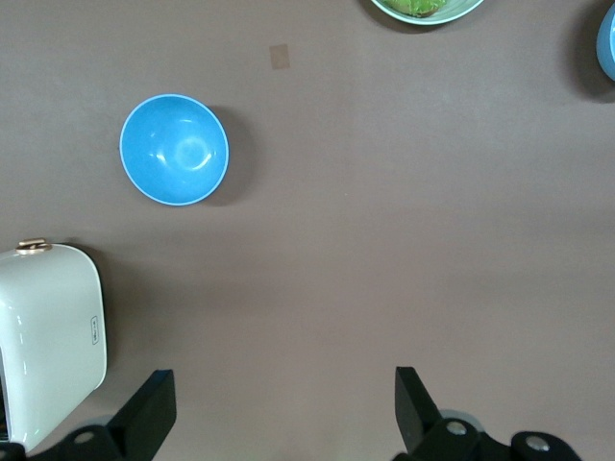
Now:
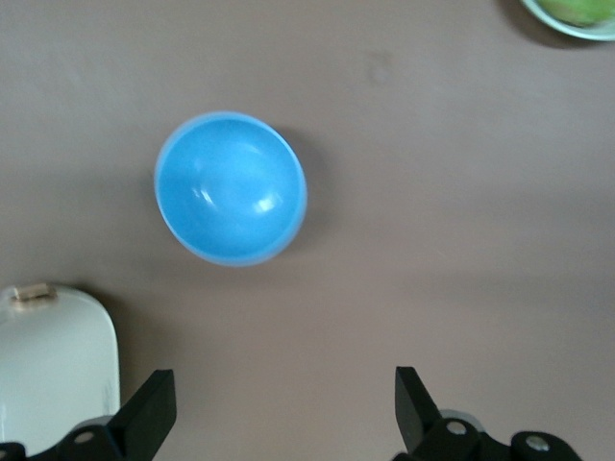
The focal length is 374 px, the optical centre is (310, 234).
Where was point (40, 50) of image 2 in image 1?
[31, 59]
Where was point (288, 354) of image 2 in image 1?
[235, 286]
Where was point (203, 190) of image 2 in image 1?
[158, 155]
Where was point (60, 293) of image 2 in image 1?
[54, 245]
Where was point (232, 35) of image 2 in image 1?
[171, 39]
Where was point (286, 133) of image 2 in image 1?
[218, 109]
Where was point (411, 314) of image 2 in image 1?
[328, 245]
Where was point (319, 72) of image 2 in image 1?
[237, 62]
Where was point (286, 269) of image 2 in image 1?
[227, 215]
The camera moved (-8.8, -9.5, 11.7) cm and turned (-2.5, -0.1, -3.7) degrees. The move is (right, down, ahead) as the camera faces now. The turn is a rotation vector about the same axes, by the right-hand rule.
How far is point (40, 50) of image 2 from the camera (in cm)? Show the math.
Match in image 1: (31, 59)
Lens distortion: small
Without the rotation = (31, 59) rotated by (2.5, 0.1, 3.7) degrees = (38, 21)
Disparity in y = 21 - 50 = -29 px
Pixels from centre = 21 - 234 = -213 px
Depth = (focal length * move down - pixels from centre * move ahead) / disparity = (374 * (-9.5) - (-213) * 11.7) / (-29) = (-3553 - (-2492.1)) / (-29) = -1060.9 / (-29) = 36.6 cm
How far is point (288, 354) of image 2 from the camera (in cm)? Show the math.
Match in image 1: (235, 286)
Lens distortion: small
Without the rotation = (235, 286) rotated by (2.5, 0.1, 3.7) degrees = (233, 265)
Disparity in y = 265 - 354 = -89 px
Pixels from centre = 265 - 234 = 31 px
Depth = (focal length * move down - pixels from centre * move ahead) / disparity = (374 * (-9.5) - 31 * 11.7) / (-89) = (-3553 - 362.7) / (-89) = -3915.7 / (-89) = 44.0 cm
